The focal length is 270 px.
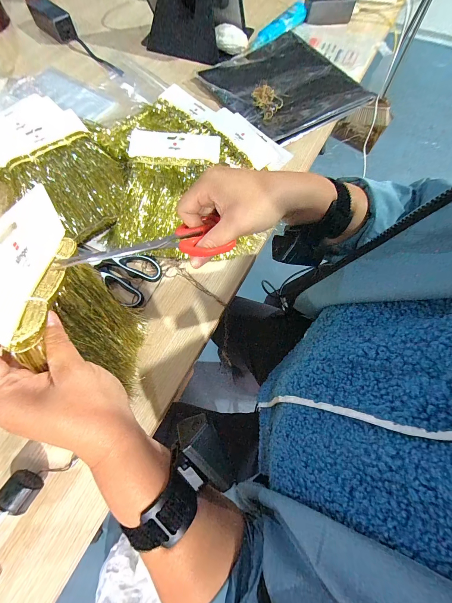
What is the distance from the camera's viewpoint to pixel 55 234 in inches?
10.88

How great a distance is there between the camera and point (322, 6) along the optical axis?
2.345 feet

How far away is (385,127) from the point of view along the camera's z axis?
158.5 cm

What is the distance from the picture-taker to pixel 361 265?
10.47 inches

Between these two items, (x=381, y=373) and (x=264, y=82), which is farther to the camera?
(x=264, y=82)

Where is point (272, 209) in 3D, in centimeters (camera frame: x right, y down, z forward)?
(4.4, -8.6, 25.3)

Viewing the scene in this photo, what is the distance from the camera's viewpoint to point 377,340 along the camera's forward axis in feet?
0.697

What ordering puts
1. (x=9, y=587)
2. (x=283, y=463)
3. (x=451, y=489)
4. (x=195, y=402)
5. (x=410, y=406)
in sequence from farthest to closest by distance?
(x=195, y=402) → (x=9, y=587) → (x=283, y=463) → (x=410, y=406) → (x=451, y=489)

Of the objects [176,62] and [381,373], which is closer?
[381,373]

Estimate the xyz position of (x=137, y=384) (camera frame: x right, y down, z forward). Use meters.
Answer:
(-0.125, 0.117, 0.383)

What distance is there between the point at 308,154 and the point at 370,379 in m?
0.534

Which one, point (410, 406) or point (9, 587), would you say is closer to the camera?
point (410, 406)

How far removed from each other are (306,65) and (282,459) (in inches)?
31.81

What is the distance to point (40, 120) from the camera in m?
0.513

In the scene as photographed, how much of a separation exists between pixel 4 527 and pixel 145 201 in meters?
0.484

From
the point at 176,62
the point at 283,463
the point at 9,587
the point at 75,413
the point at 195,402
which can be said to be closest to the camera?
the point at 75,413

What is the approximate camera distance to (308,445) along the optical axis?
0.735 ft

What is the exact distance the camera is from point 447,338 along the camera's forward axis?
0.551 ft

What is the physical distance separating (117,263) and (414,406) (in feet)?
1.406

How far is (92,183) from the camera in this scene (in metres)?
0.475

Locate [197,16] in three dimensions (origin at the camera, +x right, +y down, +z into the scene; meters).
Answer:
(-0.079, -0.790, 0.747)

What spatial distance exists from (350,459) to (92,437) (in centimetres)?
18.5

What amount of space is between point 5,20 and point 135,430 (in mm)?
1244
